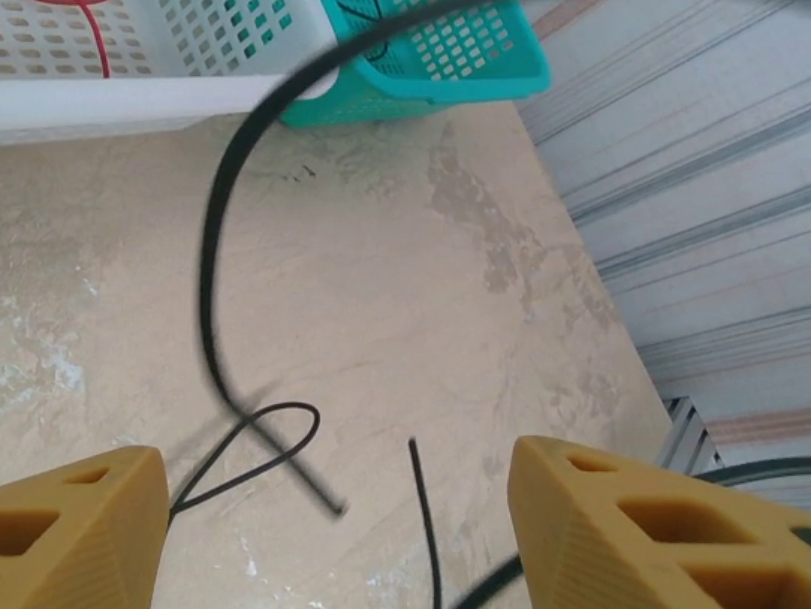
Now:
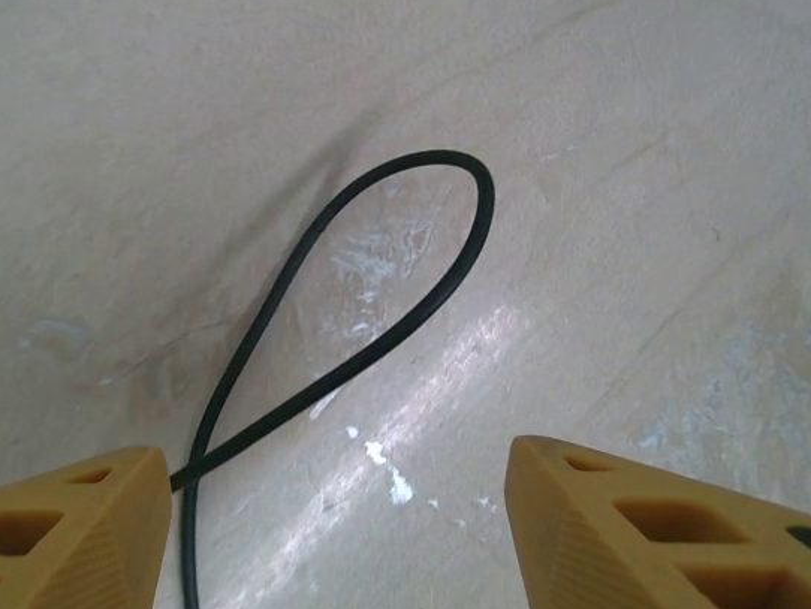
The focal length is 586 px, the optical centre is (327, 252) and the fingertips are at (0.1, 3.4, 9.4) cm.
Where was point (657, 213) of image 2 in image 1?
[386, 462]
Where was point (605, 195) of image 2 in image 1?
[363, 447]
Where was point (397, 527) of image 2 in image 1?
[246, 589]
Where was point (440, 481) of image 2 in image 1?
[270, 569]
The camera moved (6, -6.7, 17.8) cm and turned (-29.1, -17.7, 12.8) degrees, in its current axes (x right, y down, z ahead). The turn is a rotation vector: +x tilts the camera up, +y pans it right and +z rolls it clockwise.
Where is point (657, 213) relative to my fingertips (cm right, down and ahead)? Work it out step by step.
In image 1: (386, 462)
Lens distortion: small
Corrected for the turn = (386, 462) rotated by (29.1, 17.7, -12.8) degrees = (591, 119)
Shift in y = 119 - 213 = -94 px
Pixels from centre = 119 - 252 = -133 px
Depth = (focal length × move down - pixels from centre × move ahead) / shift = (586 × (-6.7) - (-133) × 17.8) / (-94) = (-3926.2 - (-2367.4)) / (-94) = -1558.8 / (-94) = 16.6 cm
Right of the camera ≈ 9.5 cm
Down from the camera ≈ -1.1 cm
Offset = (right, down, depth) - fingertips = (9.5, -1.1, 16.6) - (0.1, 3.4, 9.4) = (9.4, -4.5, 7.2) cm
Would closing now pinch that exact spot? no
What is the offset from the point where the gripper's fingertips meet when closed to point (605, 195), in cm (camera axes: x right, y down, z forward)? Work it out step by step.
In image 1: (363, 447)
Lens distortion: small
Corrected for the turn = (363, 447) rotated by (29.1, 17.7, -12.8) degrees = (564, 109)
Shift in y = 109 - 195 = -86 px
Pixels from centre = 109 - 252 = -143 px
Depth = (focal length × move down - pixels from centre × move ahead) / shift = (586 × (-6.7) - (-143) × 17.8) / (-86) = (-3926.2 - (-2545.4)) / (-86) = -1380.8 / (-86) = 16.1 cm
Right of the camera = (x - centre x) × depth / focal length = (605 - 327) × 16.1 / 586 = 7.6 cm
Down from the camera = (y - centre y) × depth / focal length = (195 - 252) × 16.1 / 586 = -1.6 cm
Offset = (right, down, depth) - fingertips = (7.6, -1.6, 16.1) - (0.1, 3.4, 9.4) = (7.5, -5.0, 6.7) cm
Would closing now pinch that exact spot? no
